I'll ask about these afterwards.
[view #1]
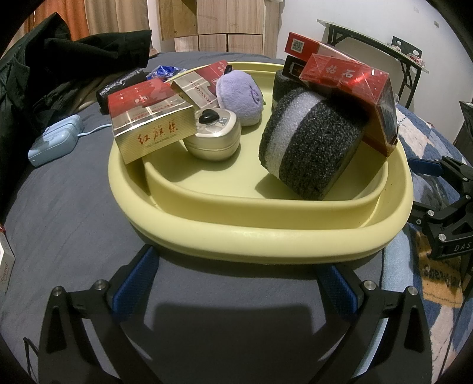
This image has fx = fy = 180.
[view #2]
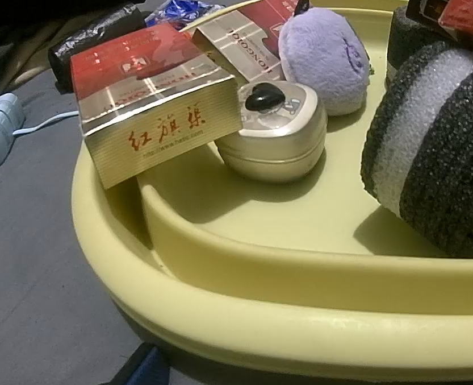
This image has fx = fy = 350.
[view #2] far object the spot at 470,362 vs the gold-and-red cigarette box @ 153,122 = gold-and-red cigarette box @ 153,122
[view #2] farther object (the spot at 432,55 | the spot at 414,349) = spot at 432,55
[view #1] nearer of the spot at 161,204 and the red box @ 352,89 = red box @ 352,89
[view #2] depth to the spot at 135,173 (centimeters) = 12
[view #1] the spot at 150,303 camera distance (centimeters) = 9
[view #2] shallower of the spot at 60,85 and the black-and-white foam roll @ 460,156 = black-and-white foam roll @ 460,156
